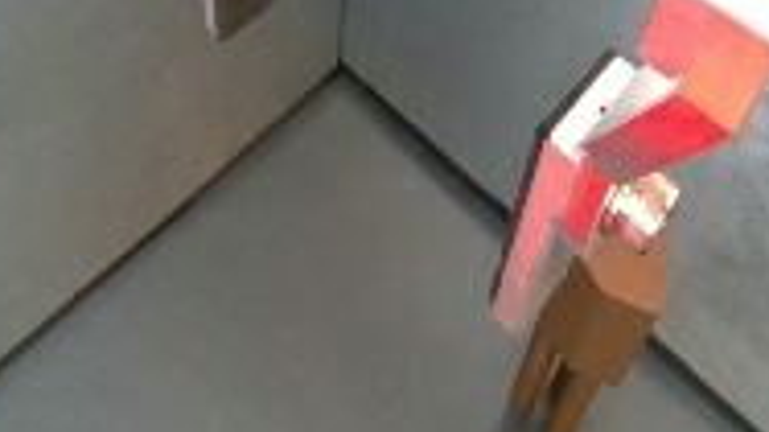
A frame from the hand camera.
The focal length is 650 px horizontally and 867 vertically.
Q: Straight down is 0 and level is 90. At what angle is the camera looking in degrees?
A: 41°
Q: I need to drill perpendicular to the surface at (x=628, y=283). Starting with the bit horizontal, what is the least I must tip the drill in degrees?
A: 89°
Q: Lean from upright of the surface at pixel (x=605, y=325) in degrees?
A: 2°
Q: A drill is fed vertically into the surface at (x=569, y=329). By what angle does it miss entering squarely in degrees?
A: 87°
